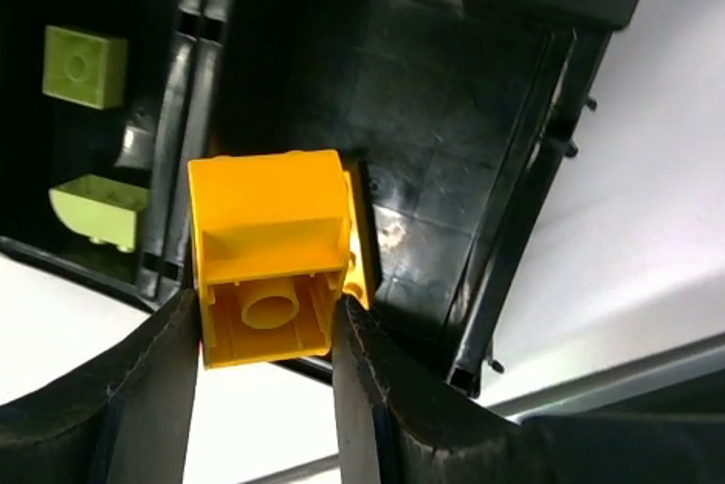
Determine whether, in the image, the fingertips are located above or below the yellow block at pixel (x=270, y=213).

below

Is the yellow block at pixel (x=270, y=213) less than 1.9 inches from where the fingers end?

yep

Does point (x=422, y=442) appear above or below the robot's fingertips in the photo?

below

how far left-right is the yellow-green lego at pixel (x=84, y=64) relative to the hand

left: 88 millimetres

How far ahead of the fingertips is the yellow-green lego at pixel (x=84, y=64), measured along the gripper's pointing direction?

152 millimetres

